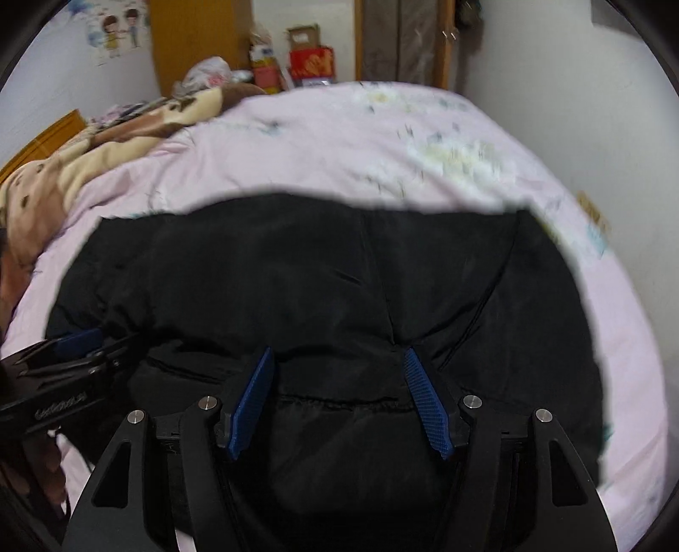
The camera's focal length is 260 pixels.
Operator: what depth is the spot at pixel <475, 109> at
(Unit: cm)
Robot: 58.6 cm
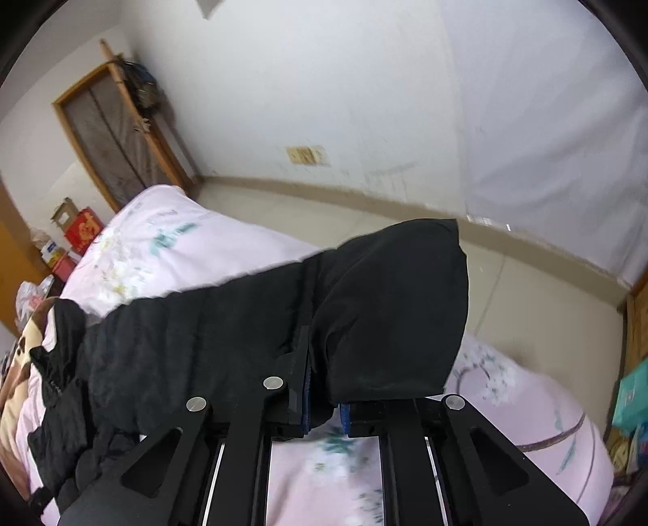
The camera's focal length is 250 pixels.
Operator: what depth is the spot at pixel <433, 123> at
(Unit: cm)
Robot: 59.1 cm
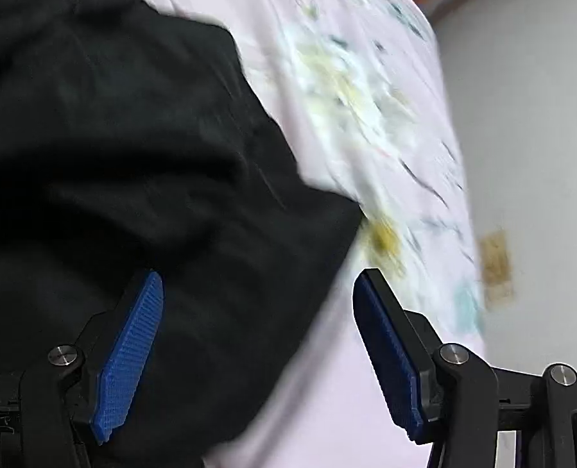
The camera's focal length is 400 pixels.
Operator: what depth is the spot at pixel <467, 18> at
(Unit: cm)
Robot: 187.7 cm
